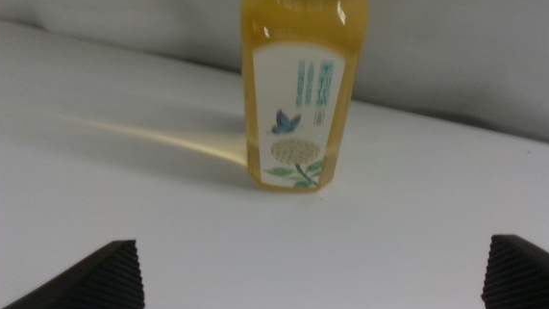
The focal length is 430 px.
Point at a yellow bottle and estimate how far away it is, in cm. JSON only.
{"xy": [304, 15], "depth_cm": 19.6}
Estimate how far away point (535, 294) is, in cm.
9.5
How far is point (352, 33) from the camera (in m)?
0.211
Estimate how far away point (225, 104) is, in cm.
35.6
